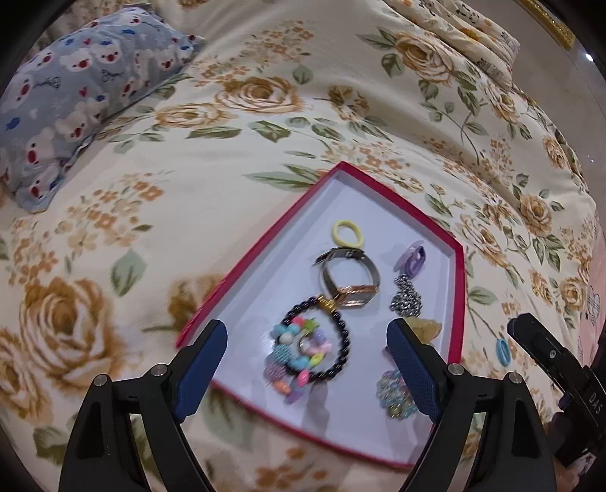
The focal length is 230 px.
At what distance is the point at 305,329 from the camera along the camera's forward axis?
175 millimetres

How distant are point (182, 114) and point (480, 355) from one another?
62.5 centimetres

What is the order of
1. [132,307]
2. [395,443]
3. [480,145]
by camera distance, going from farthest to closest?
[480,145], [132,307], [395,443]

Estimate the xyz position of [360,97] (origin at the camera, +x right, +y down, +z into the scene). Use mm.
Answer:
(119, -357, 419)

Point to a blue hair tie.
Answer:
(502, 352)

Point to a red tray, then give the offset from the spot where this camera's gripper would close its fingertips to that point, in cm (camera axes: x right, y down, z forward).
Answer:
(352, 204), offset (5.9, -10.3, 15.8)

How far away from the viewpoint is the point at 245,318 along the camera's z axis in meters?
0.173

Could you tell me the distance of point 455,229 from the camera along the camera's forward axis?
1.153ft

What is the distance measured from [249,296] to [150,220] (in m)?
0.150

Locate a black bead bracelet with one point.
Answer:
[343, 341]

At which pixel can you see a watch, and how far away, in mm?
(352, 297), 197 mm

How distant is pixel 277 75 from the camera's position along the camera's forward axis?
0.390 metres

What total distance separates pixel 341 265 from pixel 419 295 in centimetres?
10.0

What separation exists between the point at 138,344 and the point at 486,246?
21.03 inches

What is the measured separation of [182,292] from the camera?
0.590 ft

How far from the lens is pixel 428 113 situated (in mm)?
422

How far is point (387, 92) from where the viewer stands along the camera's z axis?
40.8 centimetres

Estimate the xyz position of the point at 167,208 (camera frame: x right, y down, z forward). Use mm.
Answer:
(-157, -57, 228)

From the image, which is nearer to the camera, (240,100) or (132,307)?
(132,307)

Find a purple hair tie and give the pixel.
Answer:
(413, 259)

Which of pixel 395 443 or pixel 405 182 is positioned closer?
pixel 395 443

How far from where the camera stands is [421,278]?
10.10 inches

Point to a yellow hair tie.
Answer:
(334, 232)
